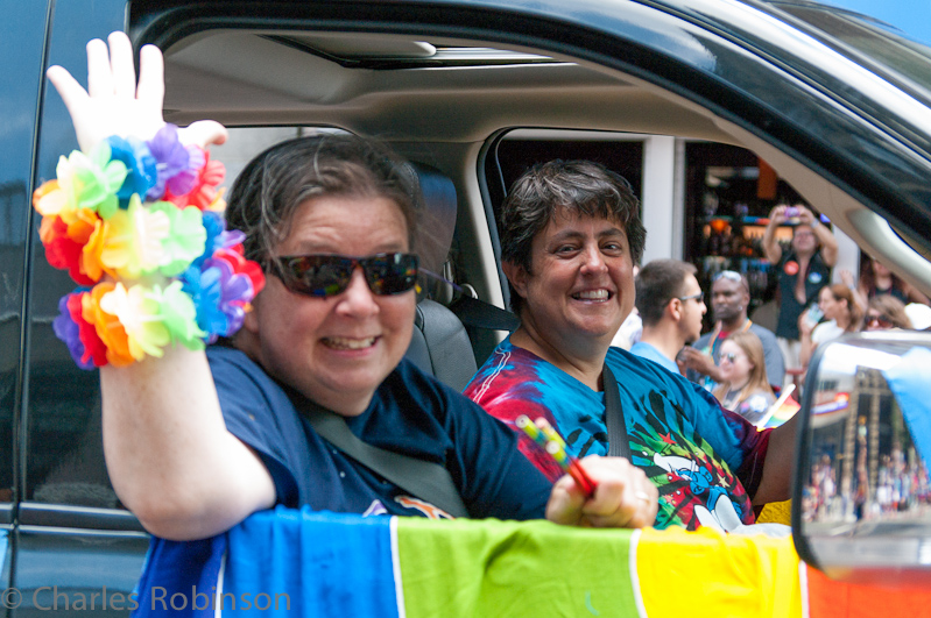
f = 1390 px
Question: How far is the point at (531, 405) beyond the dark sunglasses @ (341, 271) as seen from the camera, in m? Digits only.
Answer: 0.36

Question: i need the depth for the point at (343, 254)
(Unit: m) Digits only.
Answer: 1.31

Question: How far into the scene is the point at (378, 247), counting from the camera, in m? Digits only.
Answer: 1.33

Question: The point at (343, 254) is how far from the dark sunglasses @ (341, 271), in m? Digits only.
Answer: 0.03

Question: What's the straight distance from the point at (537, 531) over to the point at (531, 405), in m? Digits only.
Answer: 0.47

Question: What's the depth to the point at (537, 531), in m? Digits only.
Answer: 1.18

